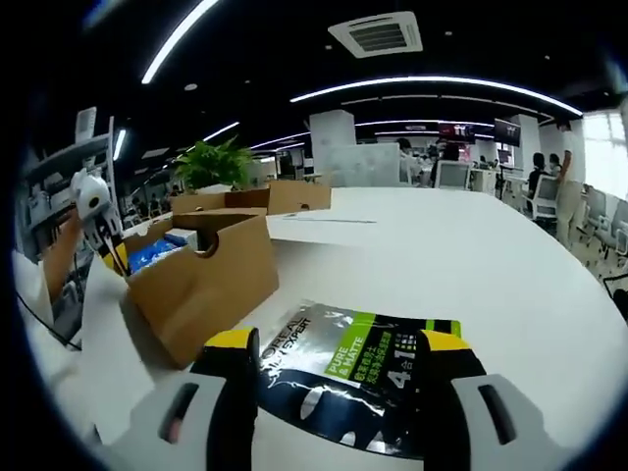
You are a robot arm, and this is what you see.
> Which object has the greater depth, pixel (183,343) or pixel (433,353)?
Pixel (183,343).
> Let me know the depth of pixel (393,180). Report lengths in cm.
Around 105.9 cm.
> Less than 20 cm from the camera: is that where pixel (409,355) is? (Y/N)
Y.
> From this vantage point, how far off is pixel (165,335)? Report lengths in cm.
Around 10.9 cm.
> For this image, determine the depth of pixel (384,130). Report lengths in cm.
Around 477.7 cm.
